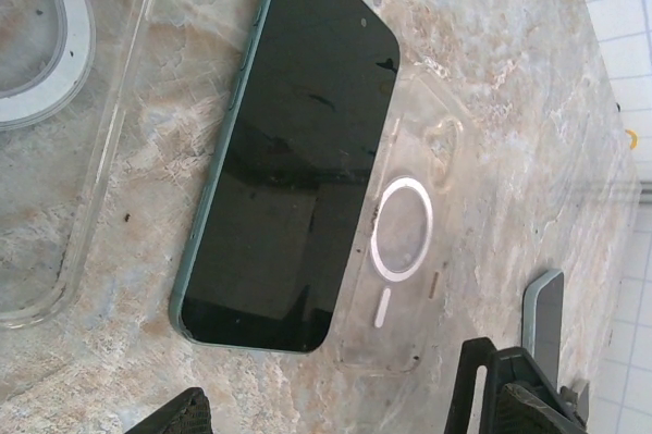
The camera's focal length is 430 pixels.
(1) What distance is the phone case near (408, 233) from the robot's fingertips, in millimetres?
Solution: Approximately 152 millimetres.
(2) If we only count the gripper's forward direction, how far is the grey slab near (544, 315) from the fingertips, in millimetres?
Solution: It's 250 millimetres.
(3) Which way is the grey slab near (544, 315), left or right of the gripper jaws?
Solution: It's right for the grey slab near (544, 315).
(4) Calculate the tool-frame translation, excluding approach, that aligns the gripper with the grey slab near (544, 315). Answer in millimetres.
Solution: In the gripper's own frame, pointing the fingers straight at the grey slab near (544, 315) calls for a shift of 177 millimetres to the right and 146 millimetres down.
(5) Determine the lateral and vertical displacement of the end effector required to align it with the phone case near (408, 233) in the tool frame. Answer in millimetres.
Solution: It's 32 millimetres to the right and 21 millimetres down.
